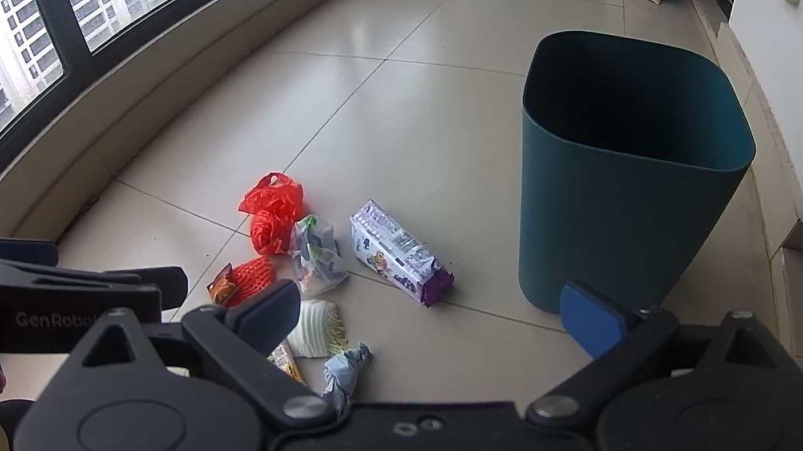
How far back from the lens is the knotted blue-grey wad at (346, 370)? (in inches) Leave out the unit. 18.0
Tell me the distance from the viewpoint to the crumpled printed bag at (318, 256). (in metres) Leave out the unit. 0.573
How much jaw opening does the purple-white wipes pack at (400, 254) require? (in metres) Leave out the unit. 0.068
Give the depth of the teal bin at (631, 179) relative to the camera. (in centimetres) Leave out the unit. 31.9
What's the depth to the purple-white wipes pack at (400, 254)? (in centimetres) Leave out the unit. 56.0
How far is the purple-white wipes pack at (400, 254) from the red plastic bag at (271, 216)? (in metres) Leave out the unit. 0.219
